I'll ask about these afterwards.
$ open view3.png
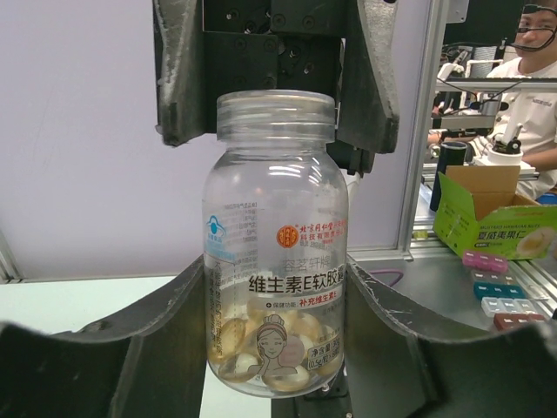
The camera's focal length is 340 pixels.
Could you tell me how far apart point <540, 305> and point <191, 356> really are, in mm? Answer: 804
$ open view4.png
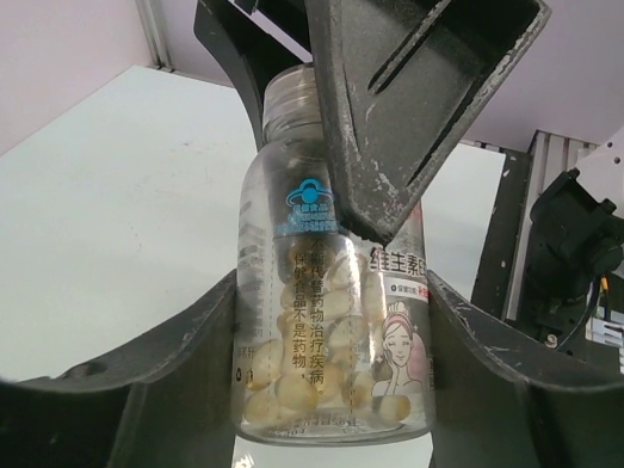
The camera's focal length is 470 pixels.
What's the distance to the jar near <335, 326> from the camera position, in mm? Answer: 105
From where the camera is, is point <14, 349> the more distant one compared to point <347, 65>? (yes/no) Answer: yes
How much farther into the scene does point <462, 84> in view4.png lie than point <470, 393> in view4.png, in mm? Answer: 44
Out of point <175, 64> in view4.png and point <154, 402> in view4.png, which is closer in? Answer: point <154, 402> in view4.png
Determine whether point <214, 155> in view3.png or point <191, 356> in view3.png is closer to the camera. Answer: point <191, 356> in view3.png
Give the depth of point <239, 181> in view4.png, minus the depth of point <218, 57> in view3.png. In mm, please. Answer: 487
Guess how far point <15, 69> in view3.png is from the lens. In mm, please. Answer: 666
